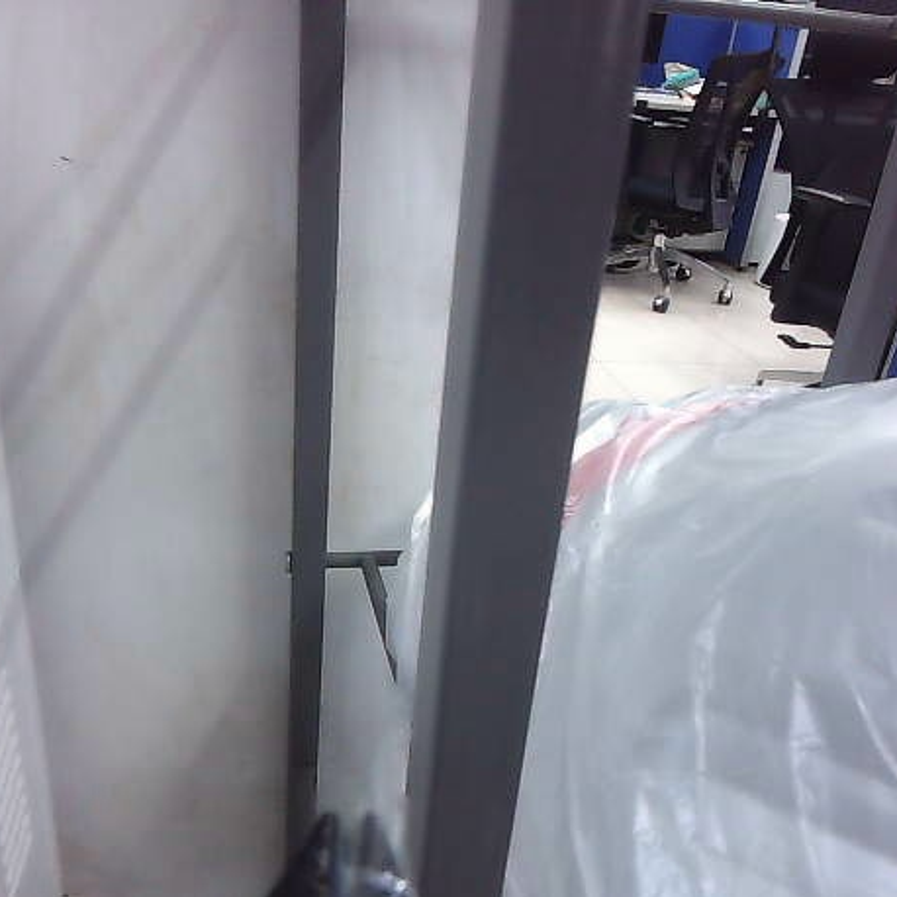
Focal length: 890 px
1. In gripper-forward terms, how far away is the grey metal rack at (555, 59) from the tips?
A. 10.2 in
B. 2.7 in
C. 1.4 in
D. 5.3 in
B
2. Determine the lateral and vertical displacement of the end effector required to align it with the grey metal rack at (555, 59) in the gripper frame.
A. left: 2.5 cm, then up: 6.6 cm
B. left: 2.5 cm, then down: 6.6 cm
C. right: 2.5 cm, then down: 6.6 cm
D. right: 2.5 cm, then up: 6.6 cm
D
